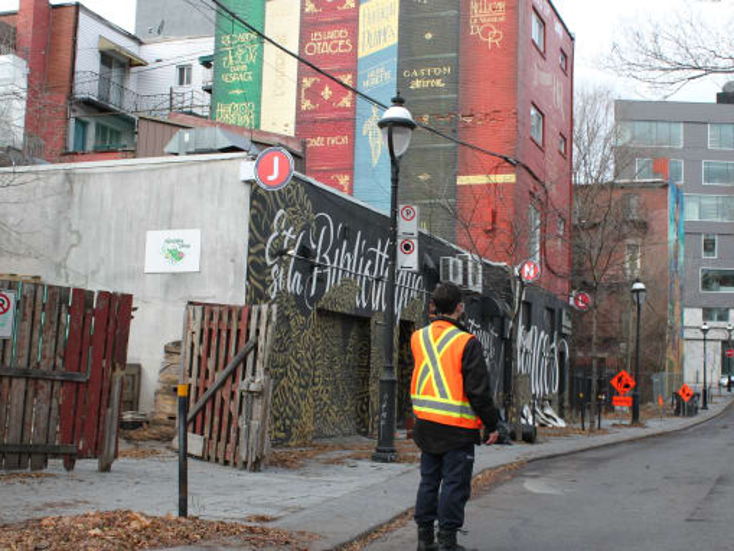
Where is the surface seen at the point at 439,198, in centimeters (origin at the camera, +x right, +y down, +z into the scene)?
(217, -232, 2817)

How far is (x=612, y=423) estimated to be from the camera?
28270 mm

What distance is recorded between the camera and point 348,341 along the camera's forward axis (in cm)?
1684

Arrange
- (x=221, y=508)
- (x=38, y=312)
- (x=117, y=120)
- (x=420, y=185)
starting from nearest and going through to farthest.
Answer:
(x=221, y=508) → (x=38, y=312) → (x=420, y=185) → (x=117, y=120)

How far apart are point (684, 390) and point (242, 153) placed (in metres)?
25.0

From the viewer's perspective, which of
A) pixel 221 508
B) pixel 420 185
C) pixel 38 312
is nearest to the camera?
pixel 221 508

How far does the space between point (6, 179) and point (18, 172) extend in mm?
297

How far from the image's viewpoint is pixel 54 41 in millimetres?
36447

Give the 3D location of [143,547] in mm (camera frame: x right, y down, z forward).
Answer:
(-1377, 1677, 5853)

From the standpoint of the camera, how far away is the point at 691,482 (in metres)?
11.0

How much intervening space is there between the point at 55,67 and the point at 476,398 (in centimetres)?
3375

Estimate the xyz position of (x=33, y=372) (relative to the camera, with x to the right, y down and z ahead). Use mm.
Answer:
(-3212, 940, 9198)

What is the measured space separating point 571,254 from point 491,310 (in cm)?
1314

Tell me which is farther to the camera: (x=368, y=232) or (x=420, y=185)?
(x=420, y=185)

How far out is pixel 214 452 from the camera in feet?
36.3

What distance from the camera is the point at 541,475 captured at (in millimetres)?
12111

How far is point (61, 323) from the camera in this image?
9465 millimetres

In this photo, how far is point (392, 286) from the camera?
1300 cm

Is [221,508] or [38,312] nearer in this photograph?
[221,508]

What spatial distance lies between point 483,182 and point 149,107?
1798 centimetres

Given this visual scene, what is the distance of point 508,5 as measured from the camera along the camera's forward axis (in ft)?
93.5

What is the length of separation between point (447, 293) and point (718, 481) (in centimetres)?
659

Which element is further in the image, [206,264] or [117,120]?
[117,120]
